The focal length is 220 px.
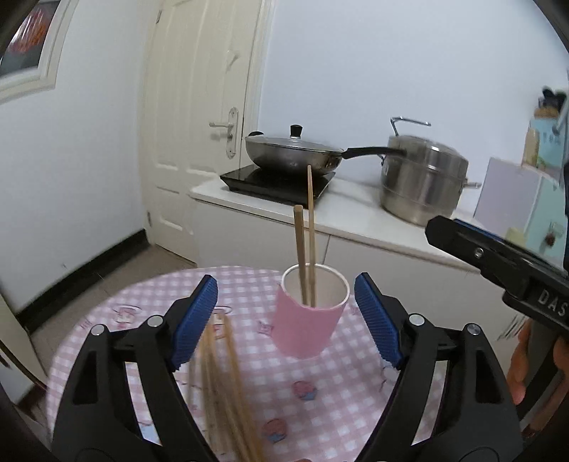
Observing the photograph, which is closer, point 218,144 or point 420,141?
point 420,141

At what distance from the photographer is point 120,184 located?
1.227 meters

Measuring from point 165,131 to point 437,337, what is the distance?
1.463m

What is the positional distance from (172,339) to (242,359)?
0.722 ft

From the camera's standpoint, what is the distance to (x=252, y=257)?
1.897ft

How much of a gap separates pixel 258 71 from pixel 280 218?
29.74 inches

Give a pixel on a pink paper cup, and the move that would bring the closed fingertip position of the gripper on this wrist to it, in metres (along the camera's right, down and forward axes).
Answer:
(309, 321), offset (0.025, 0.073, 0.083)

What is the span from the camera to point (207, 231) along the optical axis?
0.604m

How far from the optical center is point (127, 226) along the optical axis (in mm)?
1372

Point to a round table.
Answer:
[355,408]

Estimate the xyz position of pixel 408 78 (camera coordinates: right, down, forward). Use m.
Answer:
(0.496, -0.570, 0.653)

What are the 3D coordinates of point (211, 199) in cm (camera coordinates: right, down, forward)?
(-19.8, -5.2, 56.0)

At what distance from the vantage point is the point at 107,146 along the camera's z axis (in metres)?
1.031

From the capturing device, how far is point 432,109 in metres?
0.668

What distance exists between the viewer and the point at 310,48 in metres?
0.731

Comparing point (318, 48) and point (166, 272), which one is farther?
point (166, 272)

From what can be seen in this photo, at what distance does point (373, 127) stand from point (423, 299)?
0.665 m

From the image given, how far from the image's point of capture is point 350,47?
0.679 m

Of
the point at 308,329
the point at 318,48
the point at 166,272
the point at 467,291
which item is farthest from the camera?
the point at 166,272
